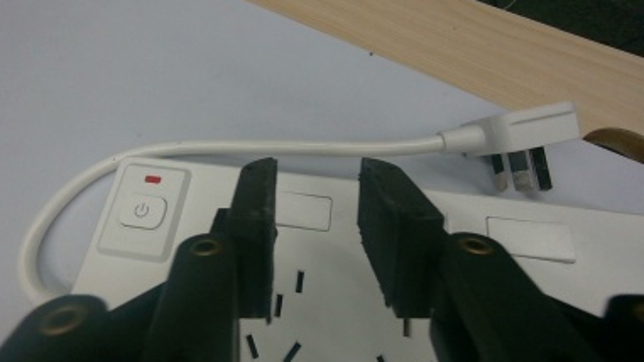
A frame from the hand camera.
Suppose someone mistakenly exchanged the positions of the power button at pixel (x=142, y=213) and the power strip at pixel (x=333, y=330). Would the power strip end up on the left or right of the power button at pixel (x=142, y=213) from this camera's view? left
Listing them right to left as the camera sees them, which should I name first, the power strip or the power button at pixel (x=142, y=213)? the power strip
